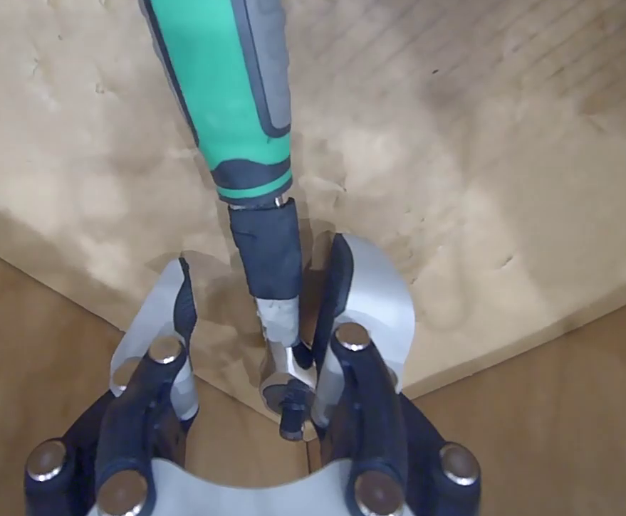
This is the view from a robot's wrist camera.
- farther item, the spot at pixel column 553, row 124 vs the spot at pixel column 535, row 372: spot at pixel column 535, row 372
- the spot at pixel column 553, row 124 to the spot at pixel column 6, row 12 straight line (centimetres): 17.3
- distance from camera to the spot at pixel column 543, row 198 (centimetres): 13.9
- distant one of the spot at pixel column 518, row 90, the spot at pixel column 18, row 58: spot at pixel column 518, row 90
